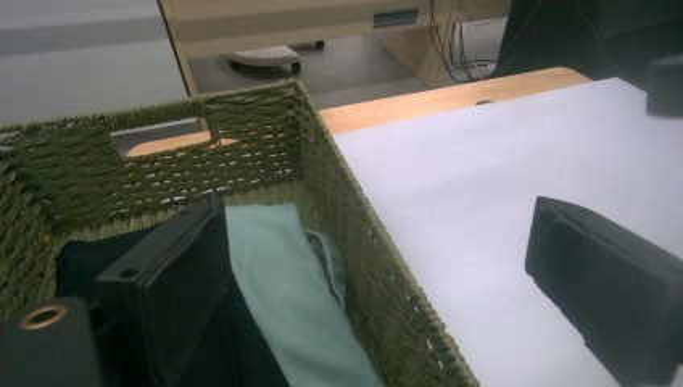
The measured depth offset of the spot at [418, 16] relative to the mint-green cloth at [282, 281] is 4ft.
